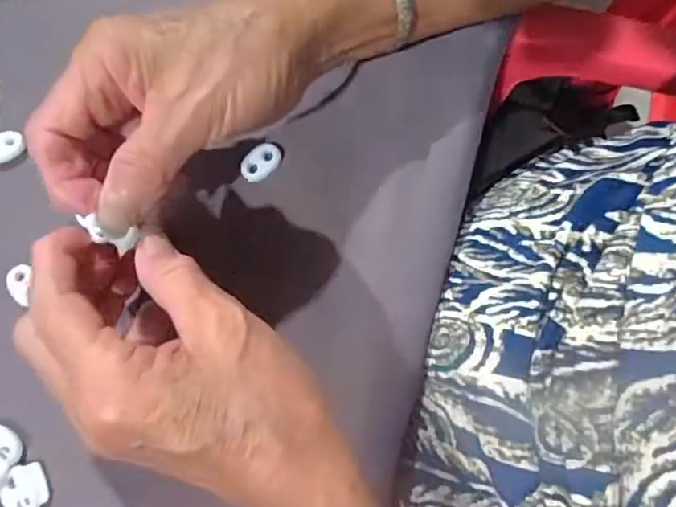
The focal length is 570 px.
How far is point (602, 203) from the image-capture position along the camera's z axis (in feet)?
0.877

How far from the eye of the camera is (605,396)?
0.229m

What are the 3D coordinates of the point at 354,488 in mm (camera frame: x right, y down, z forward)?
(5, 82, 203)

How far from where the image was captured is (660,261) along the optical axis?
0.730 feet

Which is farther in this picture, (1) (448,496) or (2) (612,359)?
(1) (448,496)

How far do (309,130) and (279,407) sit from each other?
16.1 centimetres

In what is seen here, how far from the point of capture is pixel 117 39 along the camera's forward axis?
209 mm

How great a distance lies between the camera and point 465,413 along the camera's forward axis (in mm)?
276

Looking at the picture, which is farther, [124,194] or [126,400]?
[124,194]

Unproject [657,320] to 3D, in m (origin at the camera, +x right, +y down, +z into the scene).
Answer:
(0.114, 0.024, 0.213)

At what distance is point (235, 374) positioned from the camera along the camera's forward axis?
19.3 cm

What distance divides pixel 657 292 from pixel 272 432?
149mm

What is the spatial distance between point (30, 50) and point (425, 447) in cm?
56.9

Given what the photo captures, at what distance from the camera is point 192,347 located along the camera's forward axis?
0.649ft

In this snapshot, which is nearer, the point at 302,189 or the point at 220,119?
the point at 220,119

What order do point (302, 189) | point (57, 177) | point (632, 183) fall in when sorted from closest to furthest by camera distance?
1. point (57, 177)
2. point (632, 183)
3. point (302, 189)

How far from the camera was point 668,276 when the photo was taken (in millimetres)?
217

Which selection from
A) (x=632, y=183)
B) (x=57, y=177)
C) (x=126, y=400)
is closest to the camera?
(x=126, y=400)

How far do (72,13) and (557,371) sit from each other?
0.581m

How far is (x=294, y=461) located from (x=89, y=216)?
0.119 m

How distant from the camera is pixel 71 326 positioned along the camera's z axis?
189mm

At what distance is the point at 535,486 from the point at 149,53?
0.237m

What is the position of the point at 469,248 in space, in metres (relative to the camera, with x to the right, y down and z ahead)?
(0.069, -0.003, 0.307)
